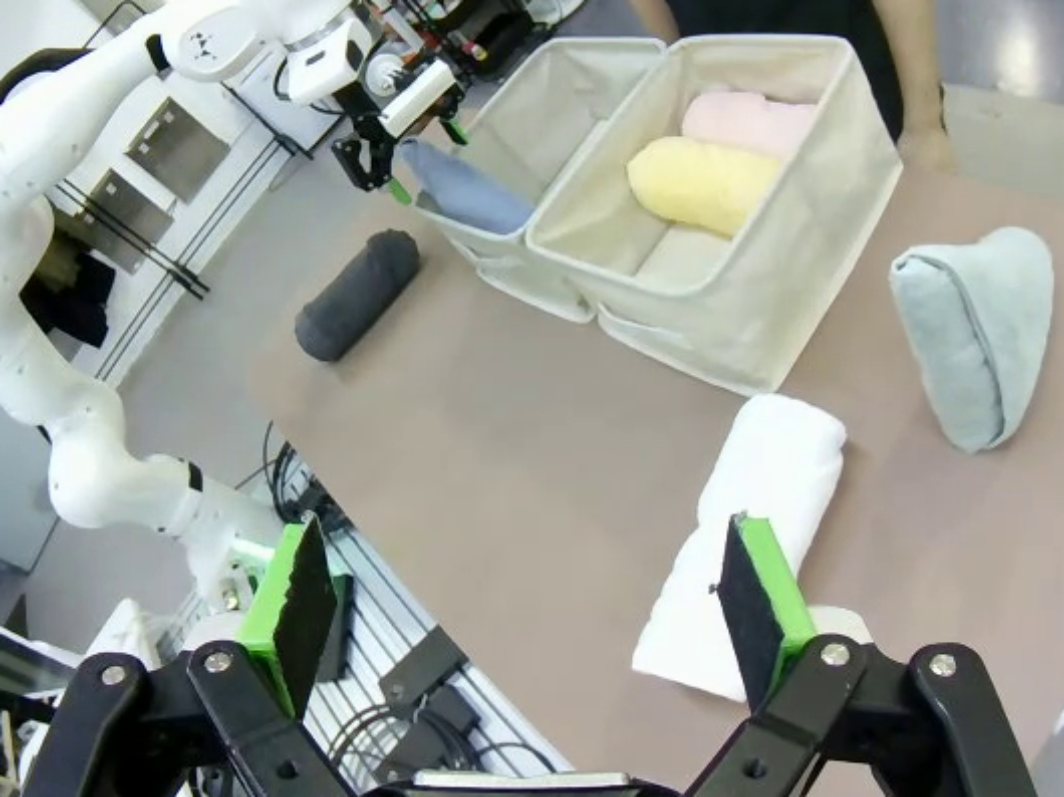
Pushing the dark grey towel seen at (x=332, y=322) rightward: does that bring it nearer the image centre? yes
To move the beige fabric bin seen at (x=729, y=312) farther from the middle of the picture, which way would it have to go, left or right? right
For a grab at the centre of this view, which way should the robot correct to get the beige fabric bin seen at (x=729, y=312), left or right? right
